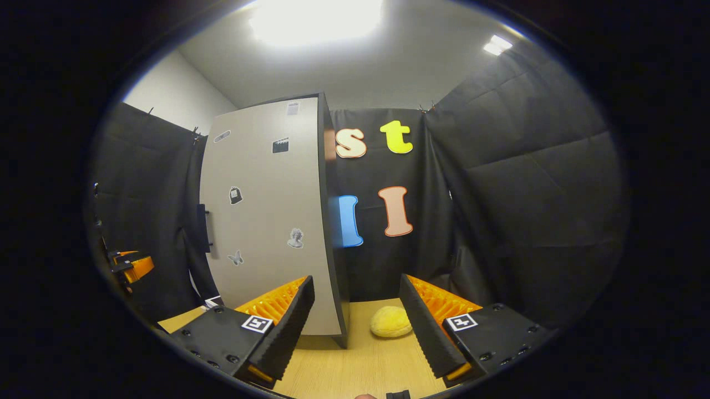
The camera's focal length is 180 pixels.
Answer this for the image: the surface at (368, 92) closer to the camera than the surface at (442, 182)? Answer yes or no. No.
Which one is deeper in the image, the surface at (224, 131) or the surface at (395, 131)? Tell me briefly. Looks like the surface at (395, 131).
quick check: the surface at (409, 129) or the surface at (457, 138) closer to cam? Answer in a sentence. The surface at (457, 138) is closer.
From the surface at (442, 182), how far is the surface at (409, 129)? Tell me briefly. Roughly 420mm in a straight line.
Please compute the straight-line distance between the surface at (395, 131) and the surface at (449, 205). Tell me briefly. Best guess: 584mm.
